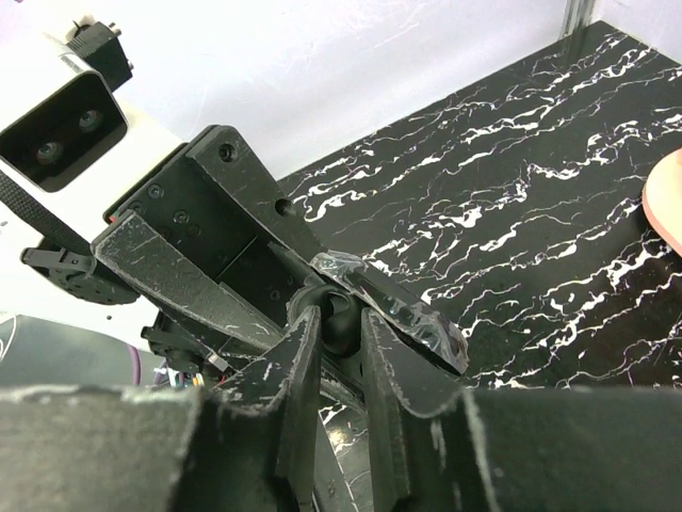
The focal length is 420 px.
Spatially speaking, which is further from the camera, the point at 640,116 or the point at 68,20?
the point at 640,116

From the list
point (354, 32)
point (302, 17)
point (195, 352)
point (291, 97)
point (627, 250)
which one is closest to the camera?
point (195, 352)

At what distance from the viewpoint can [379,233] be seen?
0.598 meters

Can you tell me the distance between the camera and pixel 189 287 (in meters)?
0.163

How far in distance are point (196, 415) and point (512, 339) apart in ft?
1.608

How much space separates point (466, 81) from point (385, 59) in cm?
15.6

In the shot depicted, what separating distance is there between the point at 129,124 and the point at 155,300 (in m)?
0.074

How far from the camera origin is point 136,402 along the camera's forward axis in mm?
33

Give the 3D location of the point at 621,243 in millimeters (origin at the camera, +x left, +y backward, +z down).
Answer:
(-338, -505, -21)

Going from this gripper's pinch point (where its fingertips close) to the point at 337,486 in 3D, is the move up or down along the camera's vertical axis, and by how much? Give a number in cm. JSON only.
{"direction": "down", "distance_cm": 22.3}

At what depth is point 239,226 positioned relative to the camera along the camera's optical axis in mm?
193

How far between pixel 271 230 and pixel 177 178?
0.044 meters

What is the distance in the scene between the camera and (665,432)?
31 mm

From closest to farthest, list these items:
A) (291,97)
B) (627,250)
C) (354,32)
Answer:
(627,250)
(354,32)
(291,97)

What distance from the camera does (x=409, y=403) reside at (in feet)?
0.216

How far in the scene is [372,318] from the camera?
127 mm

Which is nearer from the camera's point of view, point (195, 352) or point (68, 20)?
point (68, 20)

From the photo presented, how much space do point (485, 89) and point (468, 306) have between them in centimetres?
40.1

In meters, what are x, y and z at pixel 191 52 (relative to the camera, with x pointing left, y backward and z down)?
(0.203, -0.547, -0.274)

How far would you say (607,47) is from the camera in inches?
26.80

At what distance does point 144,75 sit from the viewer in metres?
0.546

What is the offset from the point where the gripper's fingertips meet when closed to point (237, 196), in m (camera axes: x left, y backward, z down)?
(0.043, -0.023, -0.046)

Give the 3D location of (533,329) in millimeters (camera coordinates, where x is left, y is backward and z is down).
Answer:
(-217, -479, 79)

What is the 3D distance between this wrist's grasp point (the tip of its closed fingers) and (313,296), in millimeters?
14

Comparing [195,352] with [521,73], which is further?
[521,73]

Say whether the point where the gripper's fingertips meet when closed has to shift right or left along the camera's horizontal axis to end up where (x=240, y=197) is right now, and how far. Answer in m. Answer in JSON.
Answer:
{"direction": "left", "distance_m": 0.041}

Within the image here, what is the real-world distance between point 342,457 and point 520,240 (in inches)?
13.56
